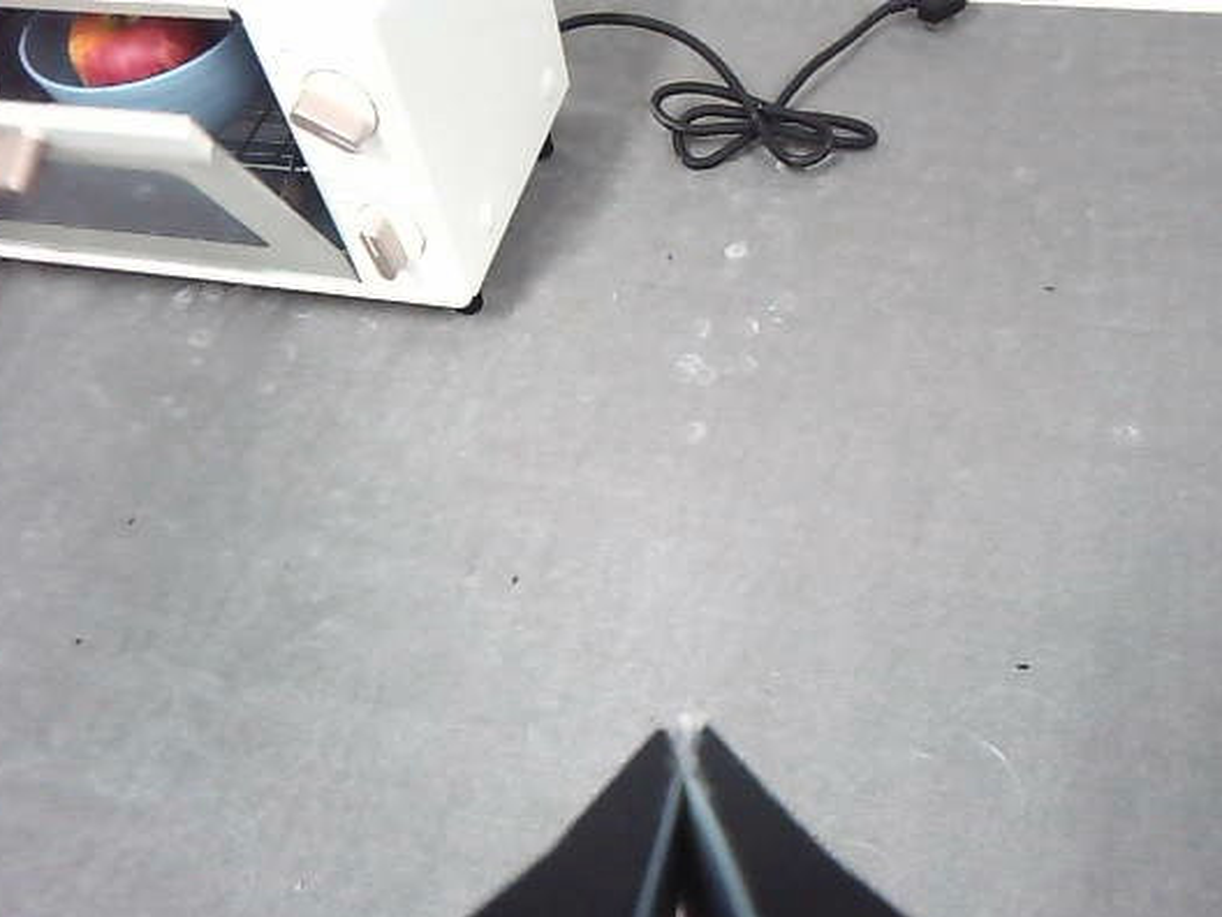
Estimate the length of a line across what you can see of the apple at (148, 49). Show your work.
True size ≈ 7.0 cm
Opposite edges: (68, 49), (202, 49)
Apparent size = 202 − 68 = 134 px
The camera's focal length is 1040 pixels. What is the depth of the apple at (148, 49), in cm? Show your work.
Depth = focal length × true size / apparent size = 1040 × 7.0 / 134 = 54.3 cm
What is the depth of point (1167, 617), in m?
0.490
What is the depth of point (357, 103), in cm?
47.2
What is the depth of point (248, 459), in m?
0.576
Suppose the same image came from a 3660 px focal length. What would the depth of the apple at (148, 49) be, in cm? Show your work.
Depth = focal length × true size / apparent size = 3660 × 7.0 / 134 = 191.2 cm
